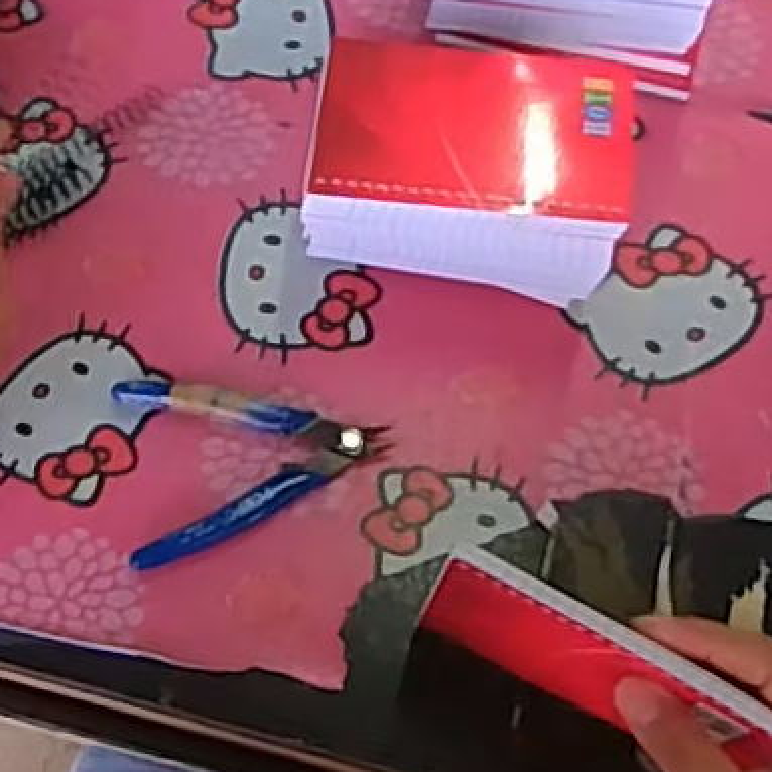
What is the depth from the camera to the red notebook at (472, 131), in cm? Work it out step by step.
Edge pixels: (316, 108), (638, 139)
Real size across the line of sight ≈ 13.7 cm
Apparent size = √((638 - 316)² + (139 - 108)²) = 323 px
Focal length ≈ 1160 px
Distance = focal length × real size / apparent size = 1160 × 13.7 / 323 = 49.2 cm
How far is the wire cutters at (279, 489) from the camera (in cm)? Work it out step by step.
Edge pixels: (133, 569), (387, 433)
Real size across the line of sight ≈ 12.8 cm
Apparent size = √((387 - 133)² + (569 - 433)²) = 288 px
Distance = focal length × real size / apparent size = 1160 × 12.8 / 288 = 51.6 cm
